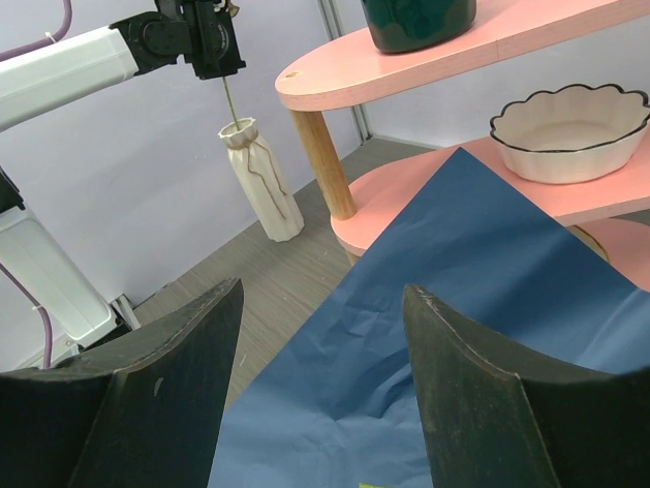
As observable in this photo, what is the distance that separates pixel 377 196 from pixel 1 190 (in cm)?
39.7

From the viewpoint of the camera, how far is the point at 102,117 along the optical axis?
739 millimetres

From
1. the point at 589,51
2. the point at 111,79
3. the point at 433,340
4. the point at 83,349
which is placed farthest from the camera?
the point at 589,51

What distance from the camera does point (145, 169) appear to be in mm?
811

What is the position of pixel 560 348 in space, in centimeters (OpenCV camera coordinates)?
(25.4, 11.3, 43.1)

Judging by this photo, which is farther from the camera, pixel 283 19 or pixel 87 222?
pixel 283 19

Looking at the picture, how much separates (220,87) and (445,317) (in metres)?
0.856

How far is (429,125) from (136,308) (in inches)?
29.32

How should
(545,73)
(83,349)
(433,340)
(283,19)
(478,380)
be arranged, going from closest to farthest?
(478,380) < (433,340) < (83,349) < (545,73) < (283,19)

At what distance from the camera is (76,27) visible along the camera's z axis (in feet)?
2.220

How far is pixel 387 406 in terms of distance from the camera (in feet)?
1.536

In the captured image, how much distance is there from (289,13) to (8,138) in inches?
23.42

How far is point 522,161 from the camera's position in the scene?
1.272 ft

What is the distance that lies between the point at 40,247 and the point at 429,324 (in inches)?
19.17

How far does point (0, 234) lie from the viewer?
424mm

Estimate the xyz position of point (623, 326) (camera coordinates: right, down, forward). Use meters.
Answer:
(0.313, 0.086, 0.417)

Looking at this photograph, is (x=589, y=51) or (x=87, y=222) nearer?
(x=589, y=51)

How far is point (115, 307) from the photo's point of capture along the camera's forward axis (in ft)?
2.745

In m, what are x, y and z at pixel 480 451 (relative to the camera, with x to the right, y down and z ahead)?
(0.029, 0.039, 0.076)

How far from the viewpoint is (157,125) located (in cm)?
79.8

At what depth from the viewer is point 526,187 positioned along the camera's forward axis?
402mm

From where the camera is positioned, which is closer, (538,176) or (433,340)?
(433,340)

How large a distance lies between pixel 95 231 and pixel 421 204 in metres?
0.687
